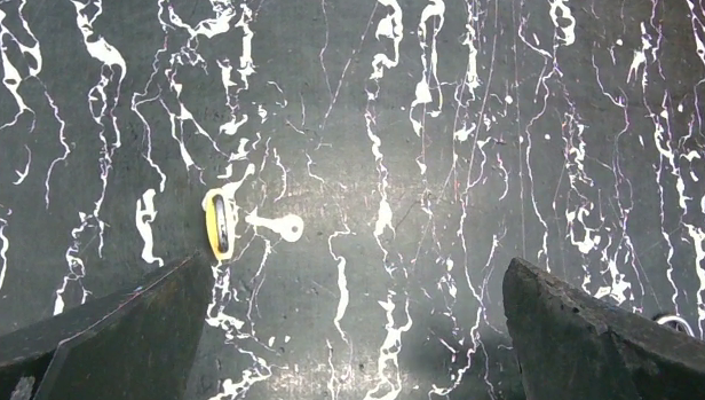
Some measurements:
Input: If I'm looking through this camera, how far away is the point at <81, 126>, in cm?
Output: 35.1 cm
Input: Roughly how far is the point at <446, 182> from the small yellow lock near <216, 226> in the actual scene, in cm?
Output: 18.8 cm
Input: From where the camera stands, is the point at <474, 265> or the small yellow lock near <216, 226> closer?
Output: the small yellow lock near <216, 226>
Input: Looking at this photo, what's the depth of the point at <668, 266>, in cm?
Output: 45.9 cm
Input: Along the viewing direction, how far away is the point at <150, 292>, in cm?
Output: 10.7 cm
Input: How far is the point at <74, 65> away from the point at <474, 265>, in cm?
Output: 34.0 cm
